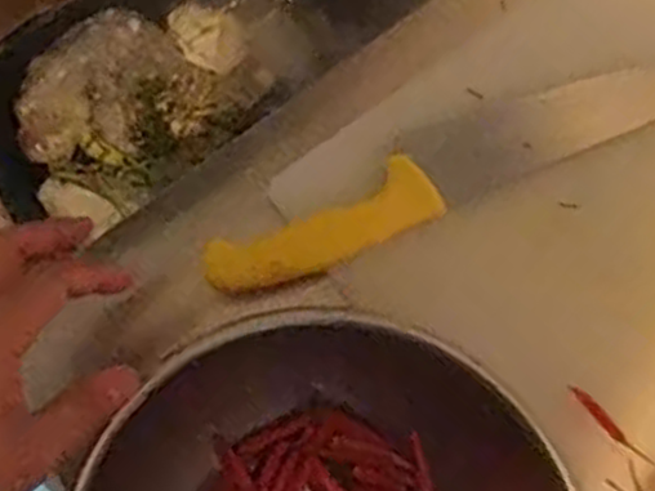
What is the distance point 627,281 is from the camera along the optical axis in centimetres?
56.4

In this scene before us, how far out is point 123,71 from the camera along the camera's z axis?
88.6 centimetres

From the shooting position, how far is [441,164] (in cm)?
56.6

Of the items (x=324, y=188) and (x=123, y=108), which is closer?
(x=324, y=188)

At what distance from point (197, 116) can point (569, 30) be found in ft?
1.479

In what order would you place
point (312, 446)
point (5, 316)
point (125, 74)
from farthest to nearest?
point (125, 74), point (312, 446), point (5, 316)

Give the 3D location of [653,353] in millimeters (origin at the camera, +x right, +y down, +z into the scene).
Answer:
(186, 61, 557)

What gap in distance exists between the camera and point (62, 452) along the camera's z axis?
1.345 feet

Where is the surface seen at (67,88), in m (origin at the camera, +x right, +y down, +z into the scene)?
(-0.244, -0.148, 0.872)

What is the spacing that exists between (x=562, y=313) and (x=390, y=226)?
11.4cm

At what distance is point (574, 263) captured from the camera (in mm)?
566

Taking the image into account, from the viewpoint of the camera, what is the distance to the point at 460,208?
56.6 cm

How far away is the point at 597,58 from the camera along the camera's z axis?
1.891 feet

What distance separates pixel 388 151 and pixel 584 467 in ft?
0.688

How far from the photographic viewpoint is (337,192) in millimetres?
564

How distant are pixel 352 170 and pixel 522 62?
0.123 metres

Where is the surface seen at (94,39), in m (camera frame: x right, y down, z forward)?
(-0.218, -0.193, 0.865)

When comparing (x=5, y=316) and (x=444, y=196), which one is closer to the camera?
(x=5, y=316)

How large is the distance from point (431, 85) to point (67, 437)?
299 mm

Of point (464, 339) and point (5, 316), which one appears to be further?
point (464, 339)

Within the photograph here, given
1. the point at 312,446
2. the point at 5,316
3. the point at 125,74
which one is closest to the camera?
the point at 5,316

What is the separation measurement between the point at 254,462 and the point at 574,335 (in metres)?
0.198

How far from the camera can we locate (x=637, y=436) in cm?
54.5
